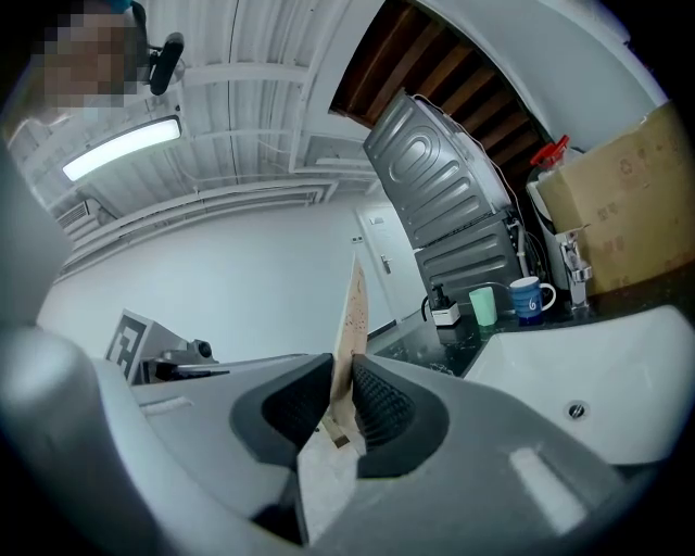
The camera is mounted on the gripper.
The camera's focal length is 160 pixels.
1. distance camera the surface at column 225, row 169
Options: 4.9 ft | 8.8 ft
4.9 ft
2. which one is more distant the surface at column 223, row 333 or the surface at column 381, row 231
Options: the surface at column 223, row 333 | the surface at column 381, row 231
the surface at column 381, row 231
3. How far is the surface at column 478, row 323 from me, looking through this camera?
Options: 2.6 ft | 0.9 ft | 1.3 ft | 1.8 ft
1.3 ft
